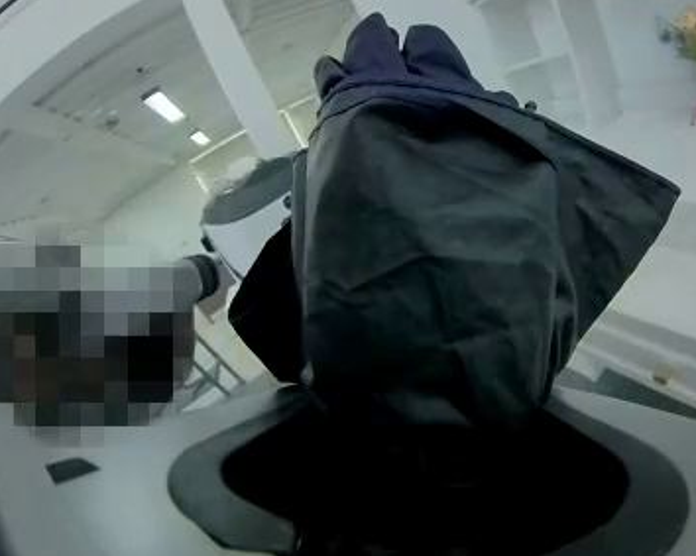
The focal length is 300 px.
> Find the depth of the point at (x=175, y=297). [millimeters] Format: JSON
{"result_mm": 149}
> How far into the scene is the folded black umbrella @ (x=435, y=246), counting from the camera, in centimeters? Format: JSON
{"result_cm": 7.2}
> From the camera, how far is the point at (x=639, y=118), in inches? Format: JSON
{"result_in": 18.7}
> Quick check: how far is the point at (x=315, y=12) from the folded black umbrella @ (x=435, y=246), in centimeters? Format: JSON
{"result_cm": 326.2}
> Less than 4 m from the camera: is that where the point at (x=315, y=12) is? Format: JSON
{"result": true}
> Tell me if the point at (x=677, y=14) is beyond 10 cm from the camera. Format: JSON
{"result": true}
